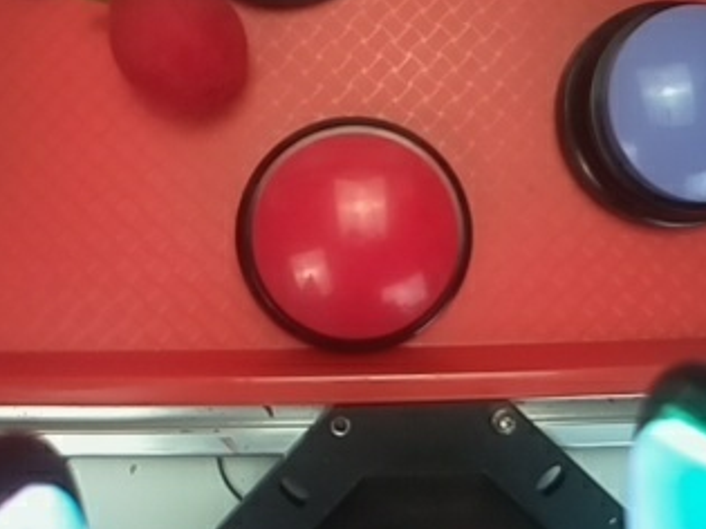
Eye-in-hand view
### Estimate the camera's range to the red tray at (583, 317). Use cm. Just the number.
29.0

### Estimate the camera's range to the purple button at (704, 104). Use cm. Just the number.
25.0

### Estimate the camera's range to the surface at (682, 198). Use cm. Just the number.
25.6

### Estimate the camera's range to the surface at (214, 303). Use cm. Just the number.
29.0

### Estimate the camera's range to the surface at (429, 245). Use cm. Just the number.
25.3

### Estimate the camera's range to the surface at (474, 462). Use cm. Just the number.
27.4

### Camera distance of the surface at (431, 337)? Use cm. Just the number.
29.0

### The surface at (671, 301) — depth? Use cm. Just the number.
29.1

